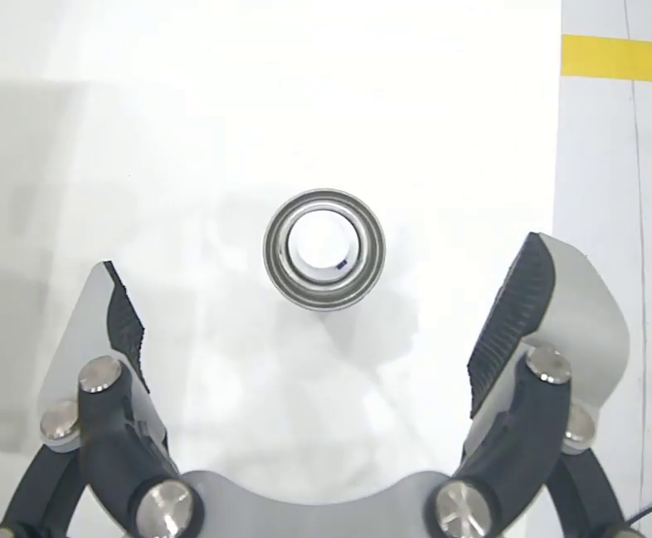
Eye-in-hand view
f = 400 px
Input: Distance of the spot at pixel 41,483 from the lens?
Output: Roughly 3.1 inches.
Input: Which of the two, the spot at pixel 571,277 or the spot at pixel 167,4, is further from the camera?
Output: The spot at pixel 167,4.
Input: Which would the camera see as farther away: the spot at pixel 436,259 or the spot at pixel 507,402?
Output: The spot at pixel 436,259.
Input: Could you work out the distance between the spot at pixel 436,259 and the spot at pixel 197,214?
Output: Roughly 5.7 inches.
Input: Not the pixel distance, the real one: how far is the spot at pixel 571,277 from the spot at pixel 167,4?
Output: Roughly 10.9 inches.
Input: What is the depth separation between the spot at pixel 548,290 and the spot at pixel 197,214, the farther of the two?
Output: Roughly 6.1 inches.
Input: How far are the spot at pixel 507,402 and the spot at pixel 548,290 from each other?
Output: Roughly 1.0 inches.
